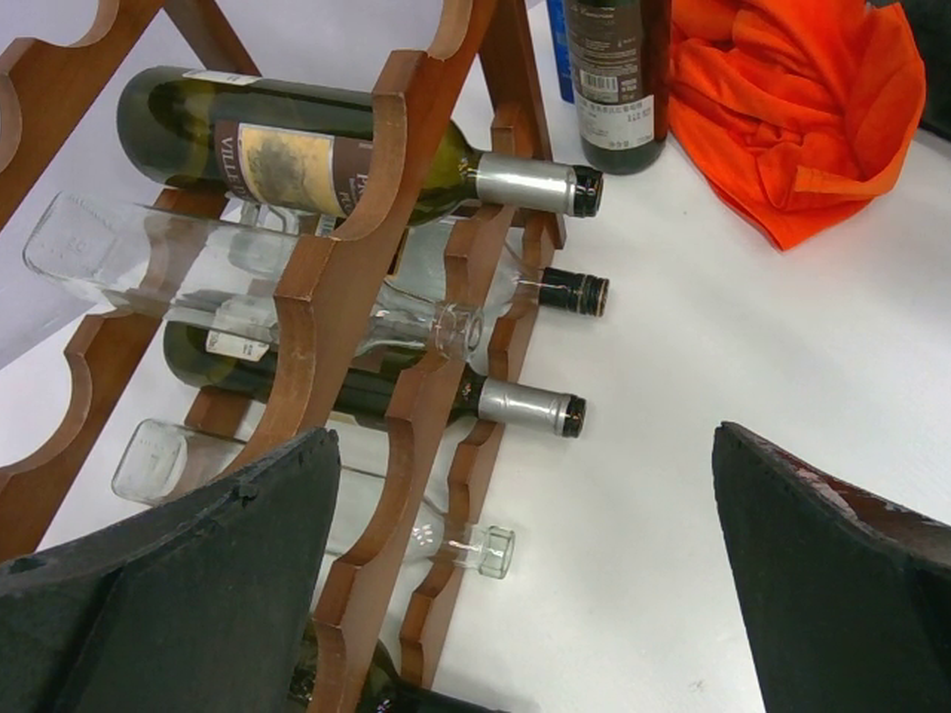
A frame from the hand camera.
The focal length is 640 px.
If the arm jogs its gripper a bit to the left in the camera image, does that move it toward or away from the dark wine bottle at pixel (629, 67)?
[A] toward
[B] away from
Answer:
B
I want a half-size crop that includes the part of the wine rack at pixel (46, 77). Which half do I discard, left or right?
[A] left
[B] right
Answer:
B
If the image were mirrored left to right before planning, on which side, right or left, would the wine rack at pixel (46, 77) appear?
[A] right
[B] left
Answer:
A
